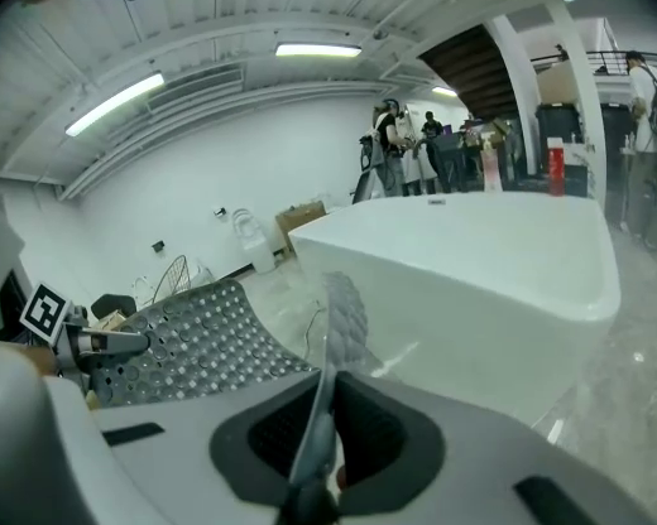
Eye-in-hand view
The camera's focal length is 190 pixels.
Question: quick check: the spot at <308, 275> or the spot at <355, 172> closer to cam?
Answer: spot at <308, 275>

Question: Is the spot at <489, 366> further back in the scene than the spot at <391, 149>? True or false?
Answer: false

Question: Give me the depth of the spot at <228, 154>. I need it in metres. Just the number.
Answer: 2.70

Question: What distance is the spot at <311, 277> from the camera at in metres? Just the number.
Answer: 1.26

